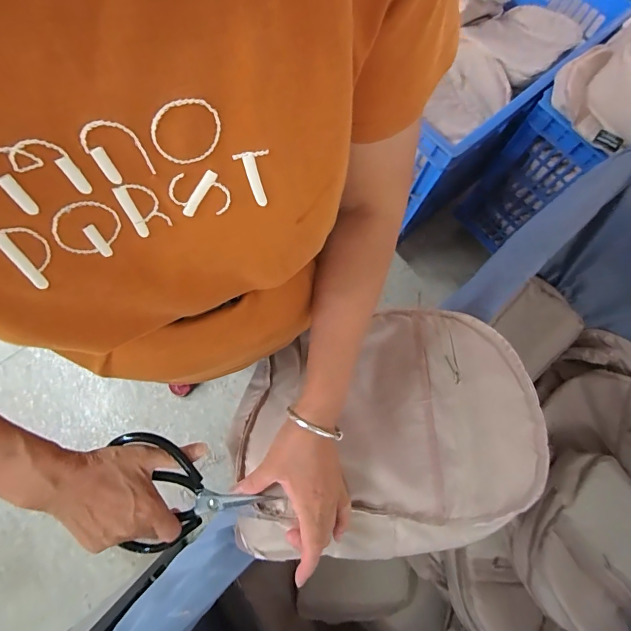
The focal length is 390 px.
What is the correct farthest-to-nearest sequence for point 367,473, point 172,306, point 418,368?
1. point 418,368
2. point 367,473
3. point 172,306

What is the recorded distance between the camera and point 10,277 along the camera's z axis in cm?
19.5

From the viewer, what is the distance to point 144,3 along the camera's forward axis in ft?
0.455

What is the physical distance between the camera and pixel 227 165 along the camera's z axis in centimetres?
20.3

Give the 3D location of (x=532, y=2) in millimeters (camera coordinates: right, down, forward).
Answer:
(650, -938, 1174)

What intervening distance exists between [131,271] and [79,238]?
0.034 m

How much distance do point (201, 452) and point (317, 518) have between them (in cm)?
13.6

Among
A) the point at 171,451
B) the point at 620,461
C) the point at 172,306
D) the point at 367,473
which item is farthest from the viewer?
the point at 620,461

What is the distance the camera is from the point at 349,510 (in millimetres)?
409

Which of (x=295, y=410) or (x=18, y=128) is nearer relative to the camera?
(x=18, y=128)

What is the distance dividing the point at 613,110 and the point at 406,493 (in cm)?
93.2

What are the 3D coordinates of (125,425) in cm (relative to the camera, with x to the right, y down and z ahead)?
(-55.5, 32.1, 114.5)

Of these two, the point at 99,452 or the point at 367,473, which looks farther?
the point at 367,473

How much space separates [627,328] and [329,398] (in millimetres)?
979

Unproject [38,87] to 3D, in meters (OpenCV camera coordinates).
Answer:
(-0.105, -0.086, 0.148)

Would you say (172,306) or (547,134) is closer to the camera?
(172,306)

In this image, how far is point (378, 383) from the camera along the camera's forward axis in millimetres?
505

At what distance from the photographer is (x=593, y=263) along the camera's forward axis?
3.008 feet

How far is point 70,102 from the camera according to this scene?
15.7cm

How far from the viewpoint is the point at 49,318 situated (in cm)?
21.9

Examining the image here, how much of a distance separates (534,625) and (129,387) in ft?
3.966

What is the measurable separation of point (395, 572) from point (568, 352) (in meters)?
0.729

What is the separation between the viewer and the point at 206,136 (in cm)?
18.8
